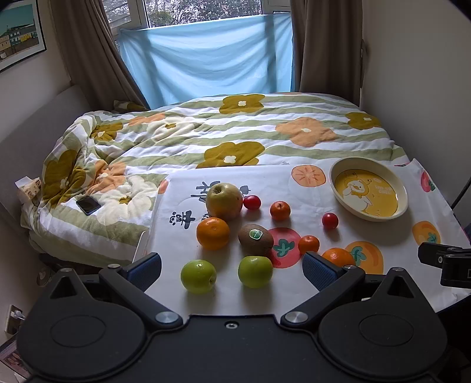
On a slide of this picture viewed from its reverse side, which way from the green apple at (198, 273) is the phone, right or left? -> Right
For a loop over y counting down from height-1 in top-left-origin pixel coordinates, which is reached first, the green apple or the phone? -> The green apple
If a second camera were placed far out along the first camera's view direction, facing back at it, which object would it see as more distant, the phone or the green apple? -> The green apple
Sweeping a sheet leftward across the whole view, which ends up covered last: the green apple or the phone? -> The phone
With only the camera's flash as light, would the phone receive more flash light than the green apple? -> No
